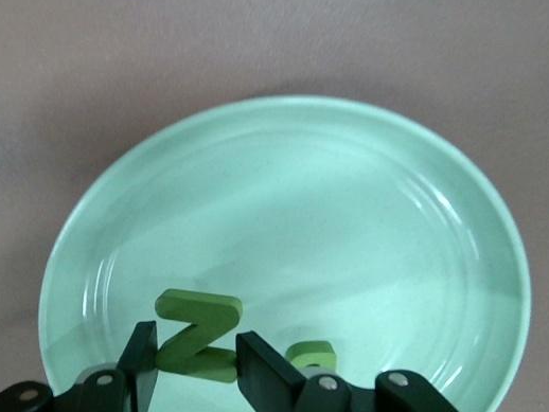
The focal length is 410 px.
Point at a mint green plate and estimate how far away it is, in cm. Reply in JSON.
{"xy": [355, 233], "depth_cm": 17.7}
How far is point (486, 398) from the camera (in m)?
0.18
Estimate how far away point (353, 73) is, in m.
0.16
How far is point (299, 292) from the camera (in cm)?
18.6
